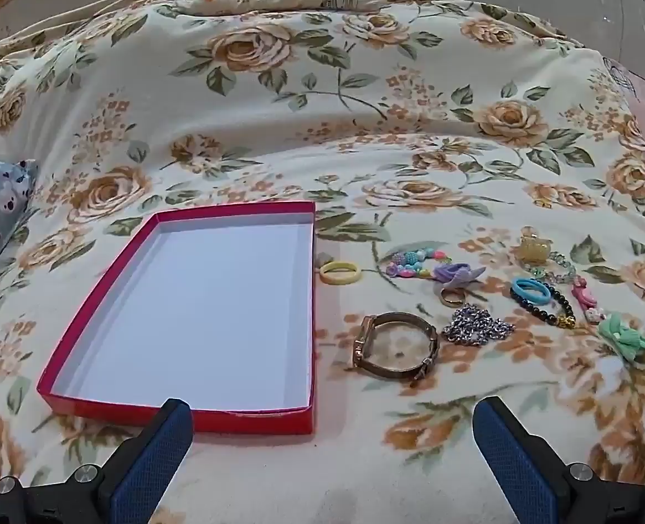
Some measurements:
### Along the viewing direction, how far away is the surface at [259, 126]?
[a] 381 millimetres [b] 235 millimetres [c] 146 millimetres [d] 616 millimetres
d

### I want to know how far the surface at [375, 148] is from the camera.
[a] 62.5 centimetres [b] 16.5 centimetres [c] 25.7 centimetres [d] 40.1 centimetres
a

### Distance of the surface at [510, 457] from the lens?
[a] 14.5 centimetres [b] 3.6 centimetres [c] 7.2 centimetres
c

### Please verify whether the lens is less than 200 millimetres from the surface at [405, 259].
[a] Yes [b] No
b

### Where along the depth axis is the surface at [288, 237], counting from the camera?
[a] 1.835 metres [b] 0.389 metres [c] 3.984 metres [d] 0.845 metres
b

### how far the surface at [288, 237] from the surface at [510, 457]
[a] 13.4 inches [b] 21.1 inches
a

